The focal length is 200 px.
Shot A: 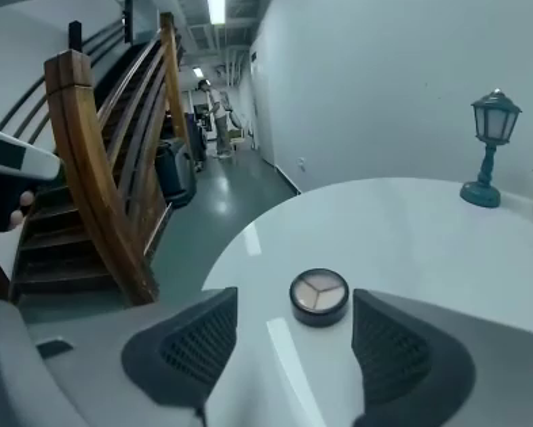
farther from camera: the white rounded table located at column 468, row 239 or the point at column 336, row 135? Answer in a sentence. Ranking the white rounded table located at column 468, row 239 and the point at column 336, row 135 by depth, the farther comes out as the point at column 336, row 135.
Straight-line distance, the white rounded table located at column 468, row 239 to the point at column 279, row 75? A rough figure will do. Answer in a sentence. The white rounded table located at column 468, row 239 and the point at column 279, row 75 sit about 234 cm from each other.
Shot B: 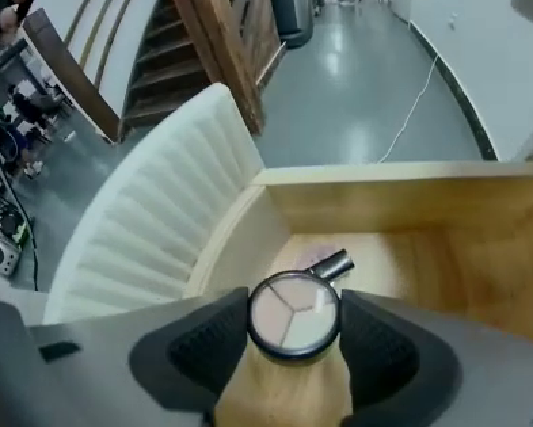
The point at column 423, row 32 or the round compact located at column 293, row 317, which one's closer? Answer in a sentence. Depth-wise, of the round compact located at column 293, row 317 and the point at column 423, row 32, the nearer is the round compact located at column 293, row 317.
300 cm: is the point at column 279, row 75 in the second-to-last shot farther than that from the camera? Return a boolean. False
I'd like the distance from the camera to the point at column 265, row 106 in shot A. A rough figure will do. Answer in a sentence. The range from the camera to the point at column 265, row 106 in shot A is 288 cm.
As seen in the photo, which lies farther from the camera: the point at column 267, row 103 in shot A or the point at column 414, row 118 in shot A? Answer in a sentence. Ranking the point at column 267, row 103 in shot A and the point at column 414, row 118 in shot A by depth, the farther comes out as the point at column 267, row 103 in shot A.
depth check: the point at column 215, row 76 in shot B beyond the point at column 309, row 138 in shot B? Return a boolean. False
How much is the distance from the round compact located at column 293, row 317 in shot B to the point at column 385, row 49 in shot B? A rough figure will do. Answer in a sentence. The estimated distance from the point at column 385, row 49 in shot B to the round compact located at column 293, row 317 in shot B is 221 cm.
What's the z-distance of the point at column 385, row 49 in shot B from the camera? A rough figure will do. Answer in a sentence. The estimated depth of the point at column 385, row 49 in shot B from the camera is 131 cm.
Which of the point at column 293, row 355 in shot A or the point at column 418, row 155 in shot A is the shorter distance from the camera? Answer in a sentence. Checking the point at column 293, row 355 in shot A against the point at column 418, row 155 in shot A, the one with less depth is the point at column 293, row 355 in shot A.
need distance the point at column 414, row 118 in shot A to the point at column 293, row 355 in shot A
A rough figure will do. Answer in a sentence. In the real scene, the point at column 414, row 118 in shot A and the point at column 293, row 355 in shot A are separated by 72 cm, point to point.
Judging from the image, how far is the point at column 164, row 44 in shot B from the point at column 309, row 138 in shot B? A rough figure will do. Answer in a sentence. In the real scene, the point at column 164, row 44 in shot B and the point at column 309, row 138 in shot B are separated by 174 cm, point to point.
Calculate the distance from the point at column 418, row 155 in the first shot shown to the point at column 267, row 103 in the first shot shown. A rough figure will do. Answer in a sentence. The point at column 418, row 155 in the first shot shown and the point at column 267, row 103 in the first shot shown are 262 cm apart.
